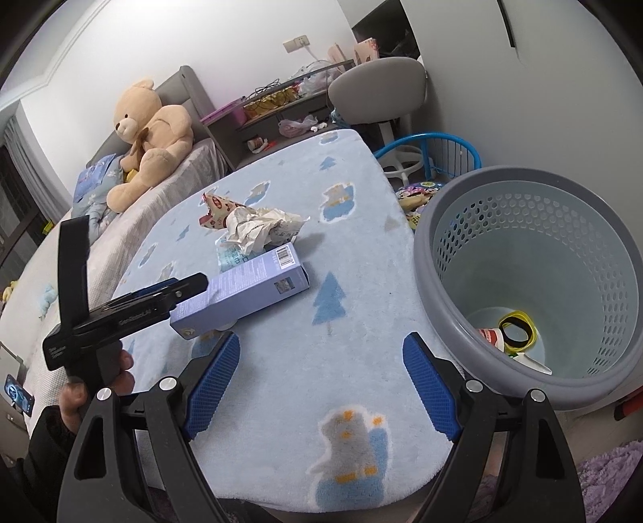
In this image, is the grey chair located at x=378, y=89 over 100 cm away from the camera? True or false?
false
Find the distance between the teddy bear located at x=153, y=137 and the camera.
Roughly 111.8 cm.
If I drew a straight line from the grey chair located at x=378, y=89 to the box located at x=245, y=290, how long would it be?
Approximately 77.1 cm.
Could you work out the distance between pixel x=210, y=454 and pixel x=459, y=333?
Around 22.1 cm, point to point.
